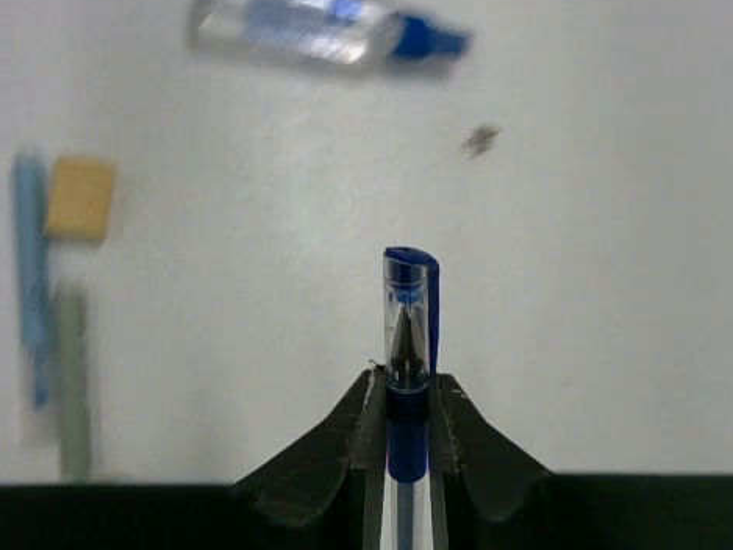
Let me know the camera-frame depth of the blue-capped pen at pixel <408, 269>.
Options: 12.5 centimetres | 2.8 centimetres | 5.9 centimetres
12.5 centimetres
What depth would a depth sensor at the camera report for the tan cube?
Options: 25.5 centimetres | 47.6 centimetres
25.5 centimetres
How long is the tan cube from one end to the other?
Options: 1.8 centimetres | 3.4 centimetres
3.4 centimetres
